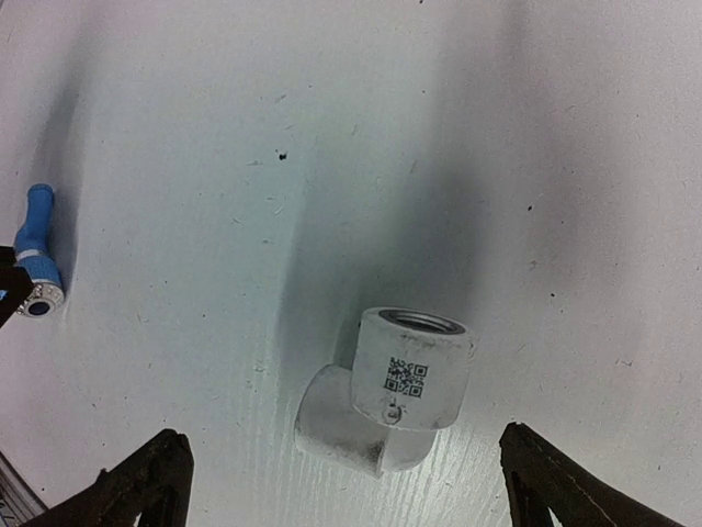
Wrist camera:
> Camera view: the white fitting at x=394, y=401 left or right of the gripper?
right
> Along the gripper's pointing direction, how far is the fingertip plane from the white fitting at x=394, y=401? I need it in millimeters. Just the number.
12
